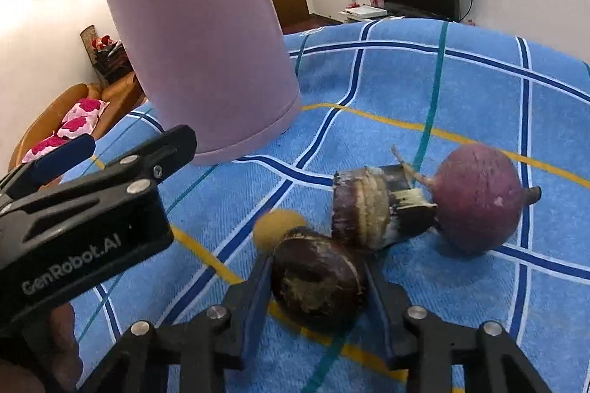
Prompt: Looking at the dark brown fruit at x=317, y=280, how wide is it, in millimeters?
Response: Looks like 44 millimetres.

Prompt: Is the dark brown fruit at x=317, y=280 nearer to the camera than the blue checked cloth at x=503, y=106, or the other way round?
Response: The dark brown fruit is closer to the camera.

